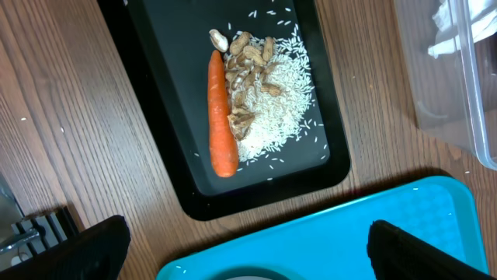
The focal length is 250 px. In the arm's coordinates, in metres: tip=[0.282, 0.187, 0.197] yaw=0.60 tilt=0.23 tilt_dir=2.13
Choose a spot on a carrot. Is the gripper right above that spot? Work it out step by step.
Carrot: at (223, 148)
Going straight down, the gripper lands at: (247, 135)
Gap right in the picture ≈ -0.025 m
Gap up in the picture ≈ -0.014 m
Picture right, in the arm's axes = (cos(yaw), sin(yaw)) = (cos(0.60), sin(0.60)) = (0.825, 0.565)
Picture up, in the arm's axes = (-sin(yaw), cos(yaw)) = (-0.565, 0.825)
Move = gap right × picture right + gap up × picture up = -0.025 × (0.825, 0.565) + (-0.014) × (-0.565, 0.825) = (-0.013, -0.026) m
New position = tip + move = (0.282, 0.187) + (-0.013, -0.026) = (0.269, 0.161) m
Length of the move = √((-0.013)² + (-0.026)²) = 0.029 m
Lined up (within 0.02 m)? 0.029 ≥ 0.02, so no
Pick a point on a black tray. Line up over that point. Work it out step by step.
Black tray: at (159, 28)
Going straight down, the gripper lands at: (247, 135)
Gap right in the picture ≈ -0.095 m
Gap up in the picture ≈ 0.110 m
Picture right, in the arm's axes = (cos(yaw), sin(yaw)) = (cos(0.60), sin(0.60)) = (0.825, 0.565)
Picture up, in the arm's axes = (-sin(yaw), cos(yaw)) = (-0.565, 0.825)
Move = gap right × picture right + gap up × picture up = -0.095 × (0.825, 0.565) + 0.110 × (-0.565, 0.825) = (-0.141, 0.037) m
New position = tip + move = (0.282, 0.187) + (-0.141, 0.037) = (0.141, 0.224) m
Length of the move = √((-0.141)² + 0.037²) = 0.146 m
Lined up before moving (within 0.02 m)? 0.146 ≥ 0.02, so no
